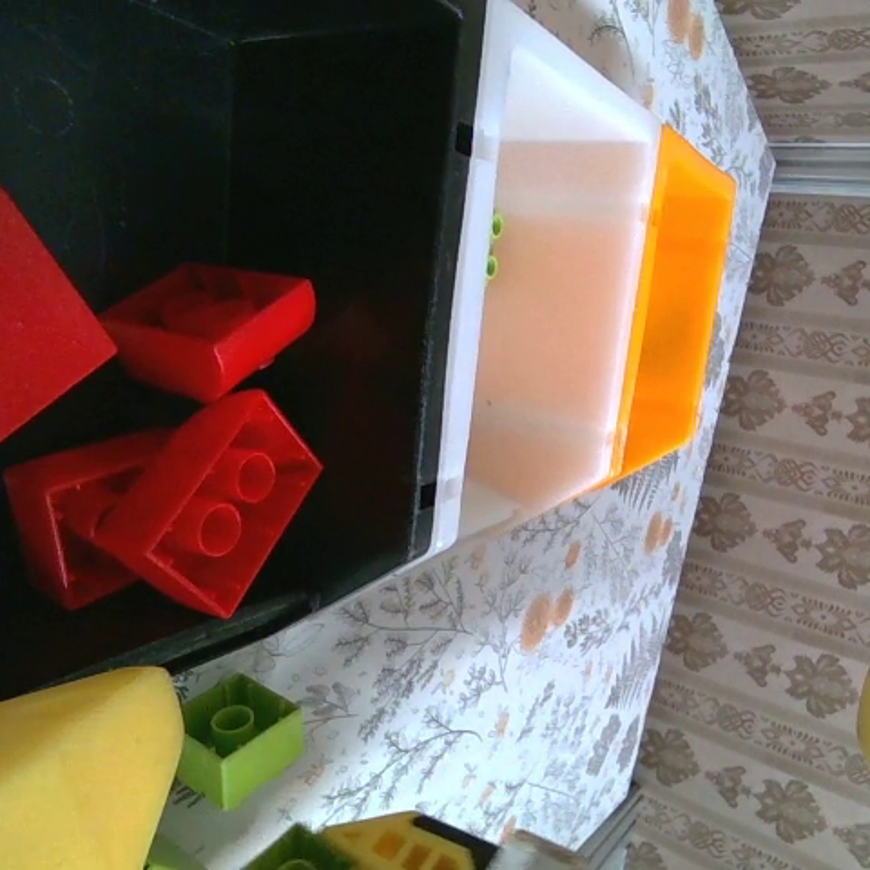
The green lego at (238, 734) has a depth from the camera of 22.1 centimetres.
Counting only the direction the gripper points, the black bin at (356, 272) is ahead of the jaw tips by 11.2 centimetres.
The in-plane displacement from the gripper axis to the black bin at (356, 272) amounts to 4.1 centimetres left and 3.0 centimetres up.
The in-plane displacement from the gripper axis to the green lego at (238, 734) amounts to 8.7 centimetres left and 10.9 centimetres down.
